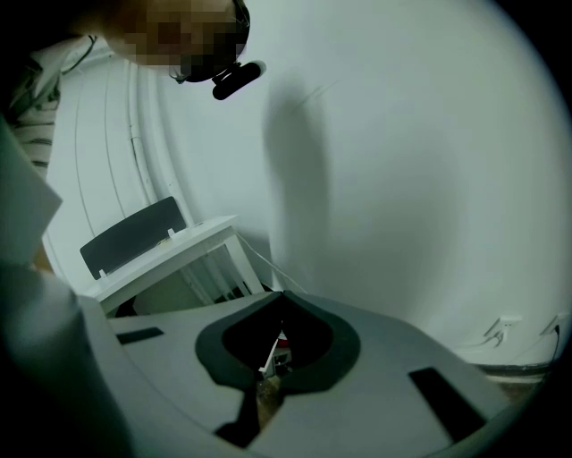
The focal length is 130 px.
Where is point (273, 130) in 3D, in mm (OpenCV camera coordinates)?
(-30, -285, 341)

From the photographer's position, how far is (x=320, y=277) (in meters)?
0.513

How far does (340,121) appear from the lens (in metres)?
0.220

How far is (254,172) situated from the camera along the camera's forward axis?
0.491m

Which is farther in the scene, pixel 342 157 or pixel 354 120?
pixel 342 157

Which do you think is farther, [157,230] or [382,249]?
[157,230]

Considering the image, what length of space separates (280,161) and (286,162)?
26mm

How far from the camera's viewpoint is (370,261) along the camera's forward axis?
1.072 feet

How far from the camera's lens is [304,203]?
0.398 metres

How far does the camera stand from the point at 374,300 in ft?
1.204

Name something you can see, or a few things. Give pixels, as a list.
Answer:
- white desk (164, 250)

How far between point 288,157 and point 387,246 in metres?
0.343

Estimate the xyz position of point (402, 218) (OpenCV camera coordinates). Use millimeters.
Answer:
(242, -22, 226)

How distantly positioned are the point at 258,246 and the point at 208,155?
0.622 meters

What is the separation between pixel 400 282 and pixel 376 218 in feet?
0.623

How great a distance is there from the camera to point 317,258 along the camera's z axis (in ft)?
1.544

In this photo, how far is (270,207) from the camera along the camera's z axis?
528 millimetres

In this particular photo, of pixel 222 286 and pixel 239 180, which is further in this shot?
pixel 222 286
